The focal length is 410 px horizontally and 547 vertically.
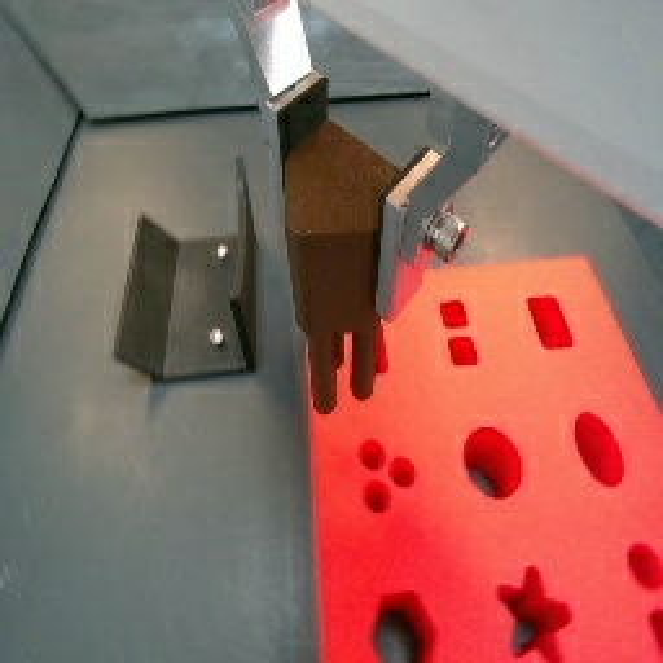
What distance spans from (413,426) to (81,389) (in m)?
0.274

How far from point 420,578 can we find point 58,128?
0.527m

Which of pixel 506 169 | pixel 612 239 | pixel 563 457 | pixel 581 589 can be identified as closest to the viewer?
pixel 581 589

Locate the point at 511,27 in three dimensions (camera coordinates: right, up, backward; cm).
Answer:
(2.9, 3.5, -6.2)

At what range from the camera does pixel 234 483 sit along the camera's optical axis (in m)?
0.302

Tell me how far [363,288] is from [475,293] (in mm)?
198

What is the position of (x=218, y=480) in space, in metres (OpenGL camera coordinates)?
(-0.079, -0.084, -0.302)

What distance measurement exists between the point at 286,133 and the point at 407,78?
1.416 feet

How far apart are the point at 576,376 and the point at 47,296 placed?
1.493 feet

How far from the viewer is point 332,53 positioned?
50.1 centimetres

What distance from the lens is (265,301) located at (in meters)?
0.376

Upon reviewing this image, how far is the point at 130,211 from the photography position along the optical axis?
434 millimetres

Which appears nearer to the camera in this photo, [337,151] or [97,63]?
[337,151]

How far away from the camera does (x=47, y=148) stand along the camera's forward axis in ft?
1.482

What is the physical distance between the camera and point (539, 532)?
0.761 feet

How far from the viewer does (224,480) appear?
302mm

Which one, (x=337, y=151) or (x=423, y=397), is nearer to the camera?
(x=337, y=151)

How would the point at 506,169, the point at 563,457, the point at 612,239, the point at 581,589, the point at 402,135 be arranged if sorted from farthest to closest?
the point at 402,135
the point at 506,169
the point at 612,239
the point at 563,457
the point at 581,589

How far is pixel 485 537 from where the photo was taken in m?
0.232

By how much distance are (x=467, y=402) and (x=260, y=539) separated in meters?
0.160

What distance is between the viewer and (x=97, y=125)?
0.504 m

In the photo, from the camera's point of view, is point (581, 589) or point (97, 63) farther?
point (97, 63)

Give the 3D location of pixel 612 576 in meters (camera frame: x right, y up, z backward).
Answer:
(0.159, -0.102, -0.221)
